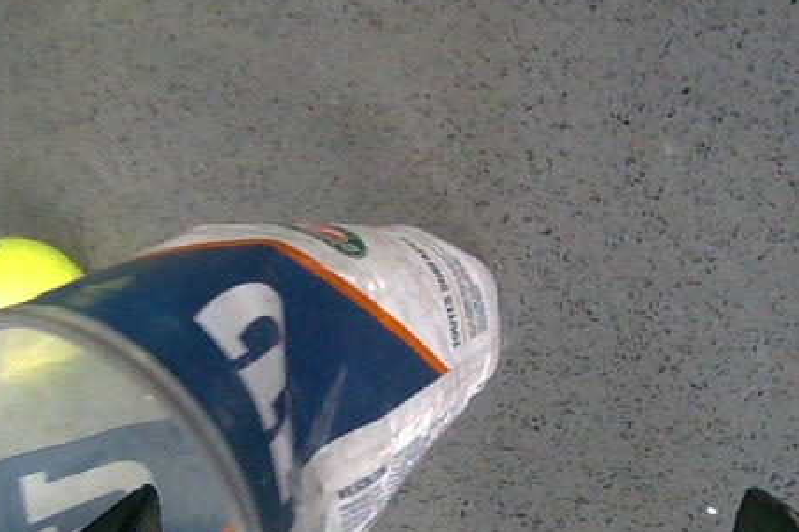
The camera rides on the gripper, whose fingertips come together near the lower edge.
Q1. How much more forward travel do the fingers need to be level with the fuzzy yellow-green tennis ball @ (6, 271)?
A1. 21.4 centimetres

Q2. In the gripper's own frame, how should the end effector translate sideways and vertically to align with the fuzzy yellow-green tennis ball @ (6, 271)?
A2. left: 17.3 centimetres, then down: 4.9 centimetres

